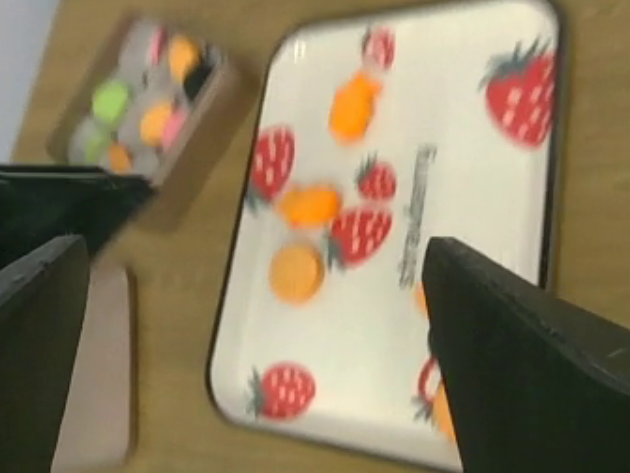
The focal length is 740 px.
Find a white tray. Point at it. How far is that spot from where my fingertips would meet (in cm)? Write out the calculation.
Where the fingertips would meet: at (248, 250), depth ≈ 14.9 cm
White tray: at (327, 368), depth ≈ 54.5 cm
Ahead = object depth - fingertip depth = 54.5 - 14.9 = 39.6 cm
Right of the fingertips ≈ 5.5 cm
Down from the fingertips ≈ 13.3 cm
Total distance = sqrt(ahead^2 + right^2 + down^2) = sqrt(39.6^2 + 5.5^2 + 13.3^2) = 42.1 cm
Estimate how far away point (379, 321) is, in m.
0.533
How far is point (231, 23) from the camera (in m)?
0.753
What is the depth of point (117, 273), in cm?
71.6
